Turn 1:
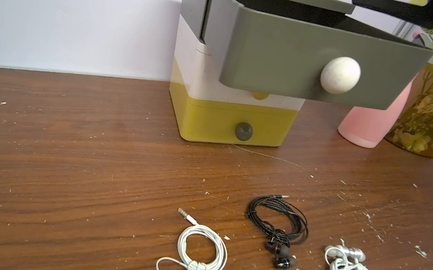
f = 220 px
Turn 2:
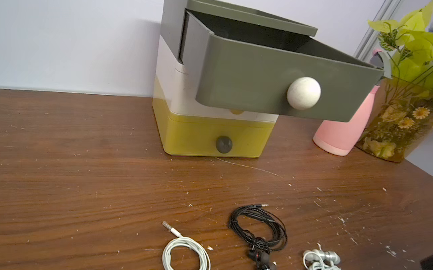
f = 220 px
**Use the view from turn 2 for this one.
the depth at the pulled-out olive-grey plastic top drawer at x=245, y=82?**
9 in

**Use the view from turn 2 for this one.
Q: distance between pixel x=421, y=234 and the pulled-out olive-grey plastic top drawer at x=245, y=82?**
16 in

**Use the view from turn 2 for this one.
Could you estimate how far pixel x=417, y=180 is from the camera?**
23 in

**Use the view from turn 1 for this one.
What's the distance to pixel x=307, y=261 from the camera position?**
10 in

